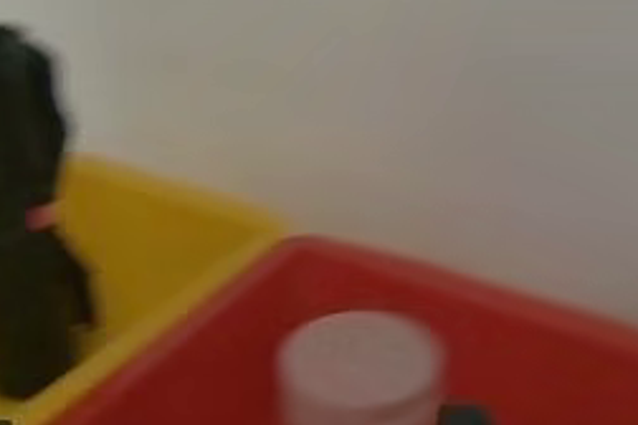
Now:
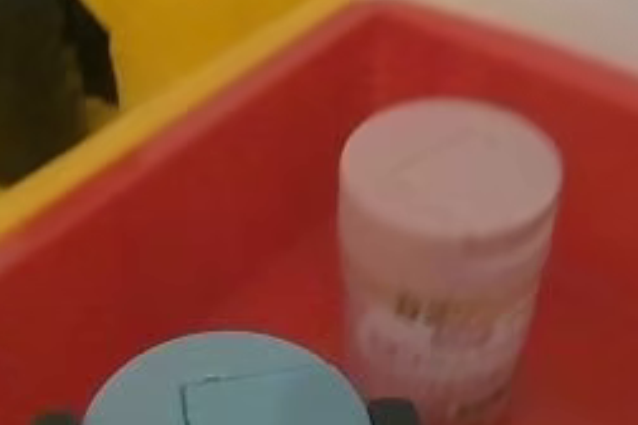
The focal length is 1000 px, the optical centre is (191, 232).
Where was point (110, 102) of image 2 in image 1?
[91, 328]
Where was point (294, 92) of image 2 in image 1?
[243, 312]
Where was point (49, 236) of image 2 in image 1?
out of view
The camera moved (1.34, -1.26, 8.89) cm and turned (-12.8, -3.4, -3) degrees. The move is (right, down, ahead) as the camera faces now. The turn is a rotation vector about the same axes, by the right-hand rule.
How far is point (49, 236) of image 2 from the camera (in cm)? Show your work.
Match in image 1: out of view, so can't triangulate
Depth by eye: about 23.7 cm
